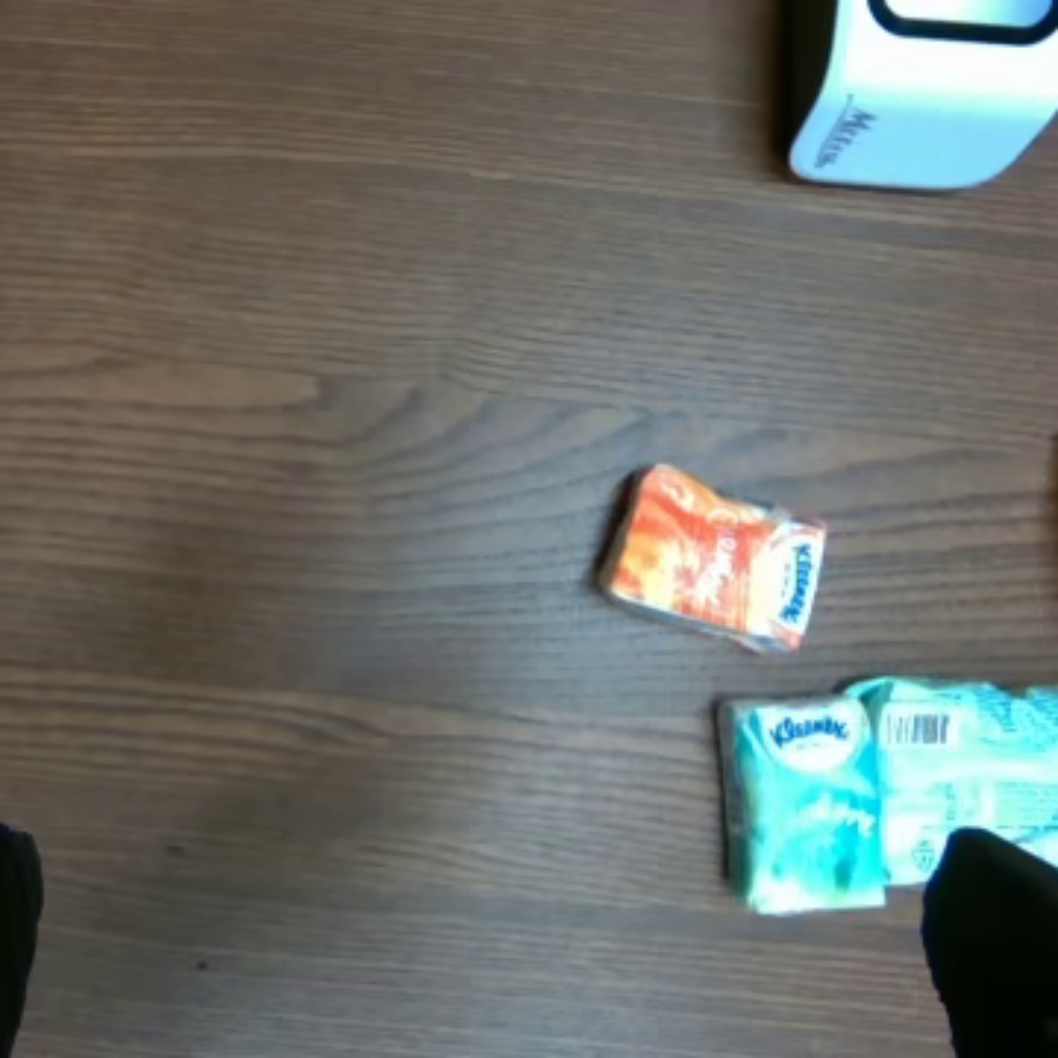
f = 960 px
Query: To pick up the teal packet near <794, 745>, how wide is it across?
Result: 5.5 cm
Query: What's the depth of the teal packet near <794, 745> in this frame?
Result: 34.6 cm
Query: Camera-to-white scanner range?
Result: 33.5 cm
